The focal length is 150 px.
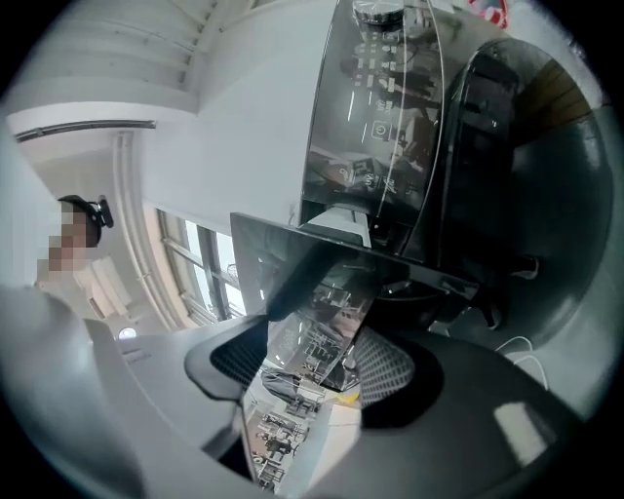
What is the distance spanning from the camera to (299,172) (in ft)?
2.915

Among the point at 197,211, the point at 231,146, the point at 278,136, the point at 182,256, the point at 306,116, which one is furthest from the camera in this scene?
the point at 182,256

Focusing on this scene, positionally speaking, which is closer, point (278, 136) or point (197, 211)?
point (278, 136)

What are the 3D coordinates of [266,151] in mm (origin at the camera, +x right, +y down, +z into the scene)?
(-288, -640, 899)

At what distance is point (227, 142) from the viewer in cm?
95.4

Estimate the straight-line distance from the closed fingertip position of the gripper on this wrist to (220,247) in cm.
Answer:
213.7

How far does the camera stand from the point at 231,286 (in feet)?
6.754

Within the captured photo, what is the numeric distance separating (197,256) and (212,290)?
2.132 feet

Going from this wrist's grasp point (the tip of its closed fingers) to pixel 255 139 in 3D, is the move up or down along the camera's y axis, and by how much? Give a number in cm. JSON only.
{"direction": "up", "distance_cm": 79.6}

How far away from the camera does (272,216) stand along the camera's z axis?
3.506ft

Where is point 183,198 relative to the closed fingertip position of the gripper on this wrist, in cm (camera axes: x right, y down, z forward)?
(-141.6, -57.9, 124.2)

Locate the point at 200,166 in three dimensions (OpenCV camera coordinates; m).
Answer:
(-1.025, -0.742, 1.117)

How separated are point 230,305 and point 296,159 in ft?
8.457

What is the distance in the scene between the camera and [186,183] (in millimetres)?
1255

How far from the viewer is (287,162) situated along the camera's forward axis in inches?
34.93

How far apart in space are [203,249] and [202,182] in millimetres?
1098

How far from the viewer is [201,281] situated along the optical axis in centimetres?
240.4

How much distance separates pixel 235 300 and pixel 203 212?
5.152 ft

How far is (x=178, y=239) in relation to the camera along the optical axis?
7.601 feet

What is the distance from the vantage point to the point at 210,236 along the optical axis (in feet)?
5.872

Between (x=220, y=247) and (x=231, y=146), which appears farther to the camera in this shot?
(x=220, y=247)

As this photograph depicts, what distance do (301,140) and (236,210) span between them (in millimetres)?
753

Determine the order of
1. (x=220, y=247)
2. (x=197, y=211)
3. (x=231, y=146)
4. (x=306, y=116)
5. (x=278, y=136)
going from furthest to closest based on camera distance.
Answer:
(x=220, y=247) > (x=197, y=211) > (x=231, y=146) > (x=278, y=136) > (x=306, y=116)

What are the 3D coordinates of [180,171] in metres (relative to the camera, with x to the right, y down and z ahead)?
(-1.412, -0.813, 1.226)

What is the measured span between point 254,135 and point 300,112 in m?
0.364

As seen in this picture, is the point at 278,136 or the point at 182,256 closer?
the point at 278,136
